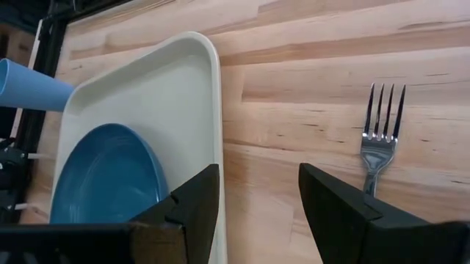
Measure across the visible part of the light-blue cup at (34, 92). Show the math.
Physical size ≈ 6.8 cm
Edge pixels: (33, 109), (37, 71)
Apparent size = sqrt((37 - 33)^2 + (109 - 71)^2) = 38 px
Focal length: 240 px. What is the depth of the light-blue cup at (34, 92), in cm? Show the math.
Distance = focal length * physical size / apparent size = 240 * 6.8 / 38 = 42.9 cm
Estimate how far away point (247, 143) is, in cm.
25.0
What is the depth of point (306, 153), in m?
0.216
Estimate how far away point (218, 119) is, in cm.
25.6
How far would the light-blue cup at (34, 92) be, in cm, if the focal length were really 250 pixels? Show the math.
Distance = focal length * physical size / apparent size = 250 * 6.8 / 38 = 44.7 cm
